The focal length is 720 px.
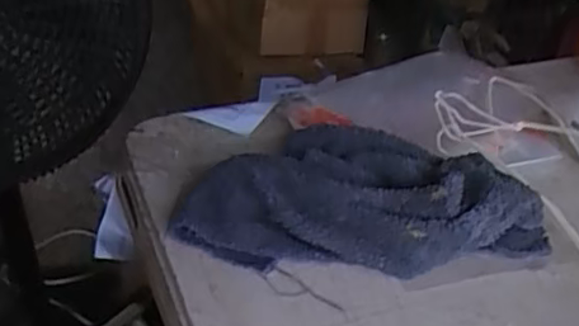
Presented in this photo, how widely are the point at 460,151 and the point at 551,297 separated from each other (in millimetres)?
115

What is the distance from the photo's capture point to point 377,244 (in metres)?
0.419

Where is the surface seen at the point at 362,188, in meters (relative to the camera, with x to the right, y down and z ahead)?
(0.044, 0.015, 0.437)

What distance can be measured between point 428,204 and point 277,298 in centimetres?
10.4

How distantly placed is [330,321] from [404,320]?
4.3 cm

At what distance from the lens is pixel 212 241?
0.428 meters

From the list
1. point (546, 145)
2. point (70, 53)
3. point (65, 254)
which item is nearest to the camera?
point (546, 145)

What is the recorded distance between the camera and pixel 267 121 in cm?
54.5

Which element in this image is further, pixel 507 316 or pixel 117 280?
pixel 117 280

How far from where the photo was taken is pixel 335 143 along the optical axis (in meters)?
0.484

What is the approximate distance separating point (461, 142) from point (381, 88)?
0.314ft

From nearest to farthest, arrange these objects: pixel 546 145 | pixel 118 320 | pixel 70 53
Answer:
pixel 546 145, pixel 70 53, pixel 118 320

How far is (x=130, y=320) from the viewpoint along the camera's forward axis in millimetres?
1217

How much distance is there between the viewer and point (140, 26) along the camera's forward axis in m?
0.781

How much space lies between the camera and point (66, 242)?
4.783 ft

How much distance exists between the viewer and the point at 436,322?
1.320 feet

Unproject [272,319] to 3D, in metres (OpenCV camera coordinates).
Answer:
(-0.009, 0.086, 0.395)

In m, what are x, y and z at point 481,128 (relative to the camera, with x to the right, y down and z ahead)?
(0.142, -0.025, 0.526)

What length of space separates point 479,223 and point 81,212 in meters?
1.271

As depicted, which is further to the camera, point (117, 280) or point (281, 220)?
point (117, 280)

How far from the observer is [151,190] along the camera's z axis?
47.8 cm

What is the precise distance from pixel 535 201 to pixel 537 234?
0.024 metres

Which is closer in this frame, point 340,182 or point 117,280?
point 340,182
